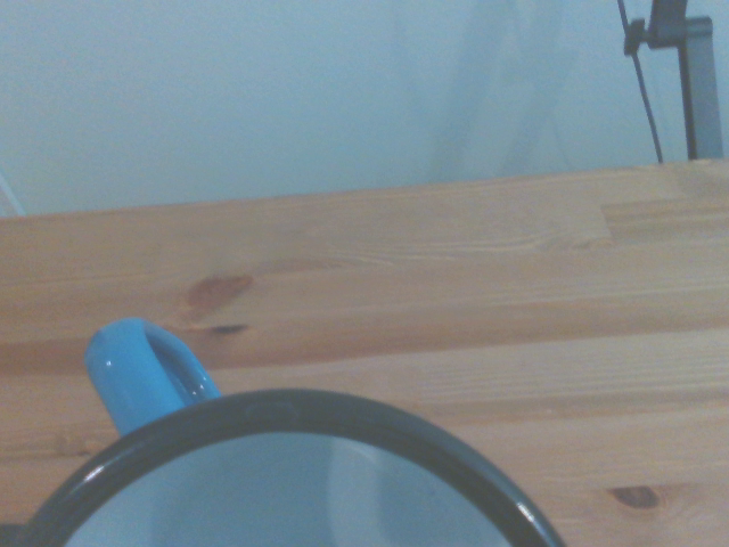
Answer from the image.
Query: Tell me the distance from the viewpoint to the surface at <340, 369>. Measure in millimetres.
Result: It's roughly 476 mm from the lens.
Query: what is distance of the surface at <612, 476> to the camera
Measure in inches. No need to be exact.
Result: 16 in or so.
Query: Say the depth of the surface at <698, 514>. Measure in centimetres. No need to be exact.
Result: About 40 cm from the camera.
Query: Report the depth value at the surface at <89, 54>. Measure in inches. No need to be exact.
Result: The depth is 32 in.
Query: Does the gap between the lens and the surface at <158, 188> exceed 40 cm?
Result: Yes
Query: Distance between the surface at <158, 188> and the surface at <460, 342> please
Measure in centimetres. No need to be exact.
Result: About 61 cm.
